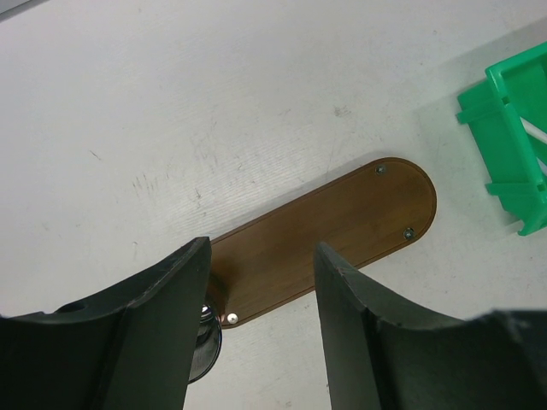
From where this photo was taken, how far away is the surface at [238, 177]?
15.6 inches

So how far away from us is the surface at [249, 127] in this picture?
15.5 inches

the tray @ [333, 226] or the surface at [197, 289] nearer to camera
The surface at [197, 289]

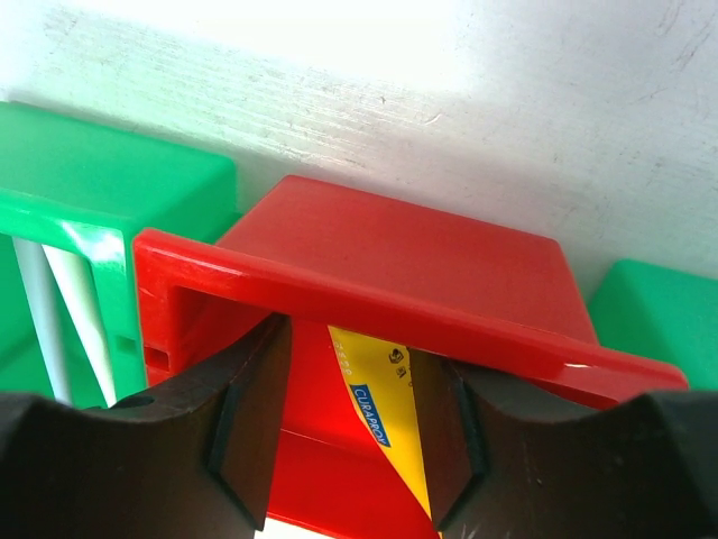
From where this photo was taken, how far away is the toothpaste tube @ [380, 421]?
6.7 inches

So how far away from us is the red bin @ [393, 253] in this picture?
4.9 inches

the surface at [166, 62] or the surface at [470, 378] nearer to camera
The surface at [470, 378]

